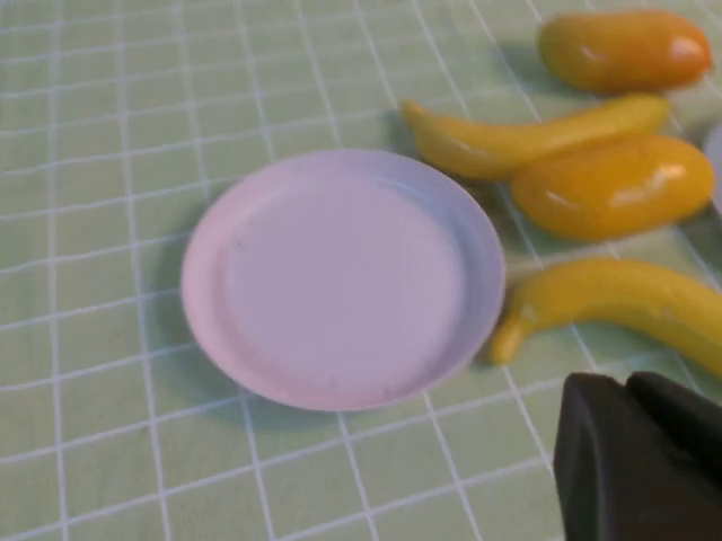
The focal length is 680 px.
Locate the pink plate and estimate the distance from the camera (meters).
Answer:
(341,277), 0.417 meters

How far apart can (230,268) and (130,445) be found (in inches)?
4.67

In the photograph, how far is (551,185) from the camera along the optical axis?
1.339ft

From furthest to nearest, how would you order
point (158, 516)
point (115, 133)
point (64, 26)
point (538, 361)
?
point (64, 26) > point (115, 133) > point (538, 361) > point (158, 516)

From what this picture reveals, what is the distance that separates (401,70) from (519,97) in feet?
0.31

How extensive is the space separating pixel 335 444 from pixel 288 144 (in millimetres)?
224

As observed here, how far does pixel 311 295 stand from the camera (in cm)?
40.9

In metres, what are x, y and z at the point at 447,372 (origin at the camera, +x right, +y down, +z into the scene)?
(0.049, 0.050, 0.367)

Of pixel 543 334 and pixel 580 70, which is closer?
pixel 543 334

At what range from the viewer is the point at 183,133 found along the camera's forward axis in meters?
0.49

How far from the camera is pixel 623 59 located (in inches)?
18.68

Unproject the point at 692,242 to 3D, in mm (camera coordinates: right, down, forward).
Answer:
(213, -24, 437)

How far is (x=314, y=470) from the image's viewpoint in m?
0.35

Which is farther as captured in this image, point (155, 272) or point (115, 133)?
point (115, 133)

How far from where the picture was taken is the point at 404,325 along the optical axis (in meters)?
0.40

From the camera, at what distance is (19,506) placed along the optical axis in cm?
34.5

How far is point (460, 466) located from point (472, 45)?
0.35 meters

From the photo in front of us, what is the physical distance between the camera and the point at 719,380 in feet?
1.25
